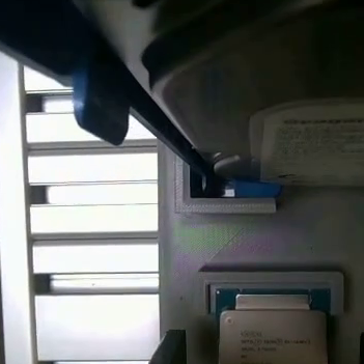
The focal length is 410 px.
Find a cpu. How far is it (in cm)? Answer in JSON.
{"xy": [272, 357], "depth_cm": 15.8}
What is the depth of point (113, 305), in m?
0.18
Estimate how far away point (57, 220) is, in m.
0.18
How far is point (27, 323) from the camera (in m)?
0.18
